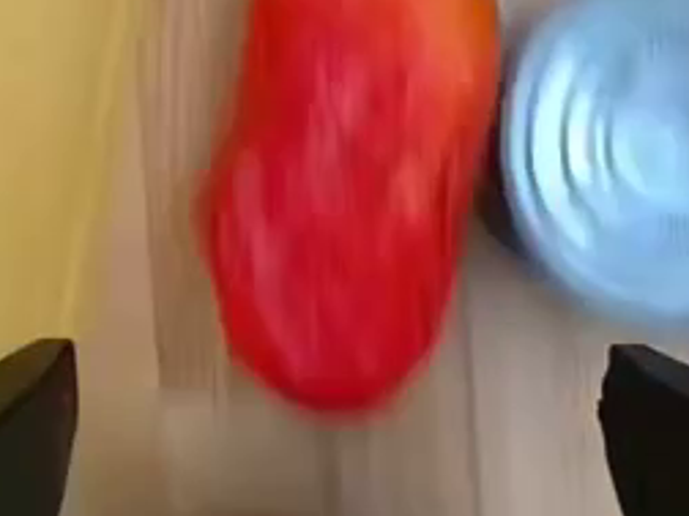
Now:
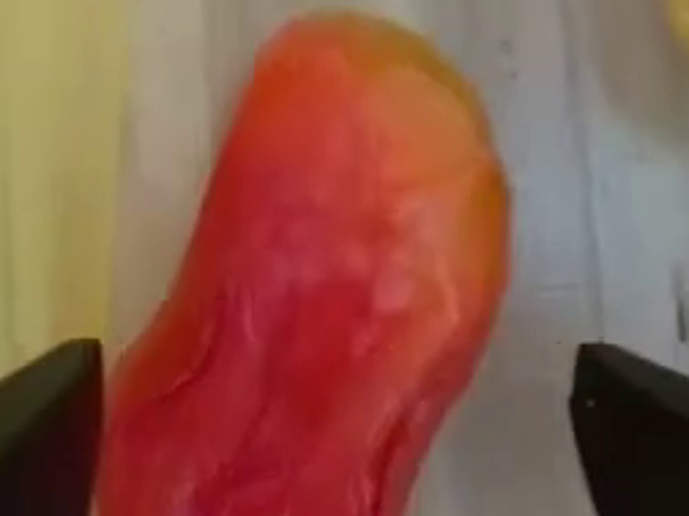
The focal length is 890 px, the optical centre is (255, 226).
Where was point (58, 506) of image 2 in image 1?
on the gripper
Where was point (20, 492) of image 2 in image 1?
on the gripper
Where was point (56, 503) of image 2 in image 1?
on the gripper
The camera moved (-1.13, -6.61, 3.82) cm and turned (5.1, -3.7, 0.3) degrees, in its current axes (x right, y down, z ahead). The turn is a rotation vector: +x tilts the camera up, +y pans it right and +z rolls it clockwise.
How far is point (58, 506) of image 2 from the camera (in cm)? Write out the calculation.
Same point in image 1: it moves with the camera, so can't triangulate
Depth ~ 8.9 cm
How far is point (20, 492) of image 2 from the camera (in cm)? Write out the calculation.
Same point in image 1: it moves with the camera, so can't triangulate
Depth ~ 7.8 cm
